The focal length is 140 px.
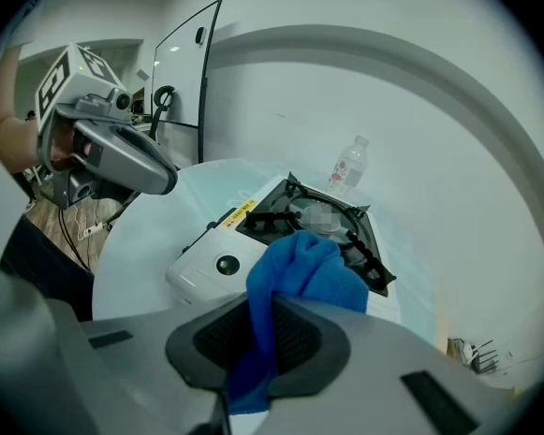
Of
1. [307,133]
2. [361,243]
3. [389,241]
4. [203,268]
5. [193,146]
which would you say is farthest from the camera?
[193,146]

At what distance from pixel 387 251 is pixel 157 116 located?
56.04 inches

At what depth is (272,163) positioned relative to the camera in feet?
2.253

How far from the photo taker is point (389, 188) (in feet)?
1.983

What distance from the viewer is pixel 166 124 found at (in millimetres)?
1572

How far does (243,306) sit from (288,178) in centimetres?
27.7

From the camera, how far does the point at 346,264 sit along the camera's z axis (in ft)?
0.545

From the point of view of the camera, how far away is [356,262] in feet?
0.561

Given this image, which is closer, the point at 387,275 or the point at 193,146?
the point at 387,275

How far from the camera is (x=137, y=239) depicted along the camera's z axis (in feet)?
0.655

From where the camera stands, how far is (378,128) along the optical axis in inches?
20.82

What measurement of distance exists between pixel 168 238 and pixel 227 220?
144 mm

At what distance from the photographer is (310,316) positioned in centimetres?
6.4

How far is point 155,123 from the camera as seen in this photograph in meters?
0.700

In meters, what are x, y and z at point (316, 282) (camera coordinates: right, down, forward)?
(0.032, 0.047, 0.094)

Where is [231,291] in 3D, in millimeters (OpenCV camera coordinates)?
(-35, 65, 113)

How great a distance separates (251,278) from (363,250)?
0.155 meters

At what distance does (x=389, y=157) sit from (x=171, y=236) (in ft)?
2.931

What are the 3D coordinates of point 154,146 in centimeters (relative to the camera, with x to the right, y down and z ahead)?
(-11.7, -7.2, 10.6)

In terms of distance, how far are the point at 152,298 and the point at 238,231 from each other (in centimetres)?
15.8

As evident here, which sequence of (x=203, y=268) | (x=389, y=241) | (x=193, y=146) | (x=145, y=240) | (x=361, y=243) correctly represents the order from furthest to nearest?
(x=193, y=146), (x=389, y=241), (x=145, y=240), (x=361, y=243), (x=203, y=268)

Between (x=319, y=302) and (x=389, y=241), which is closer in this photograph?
(x=319, y=302)

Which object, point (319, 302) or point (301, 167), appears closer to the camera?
point (319, 302)
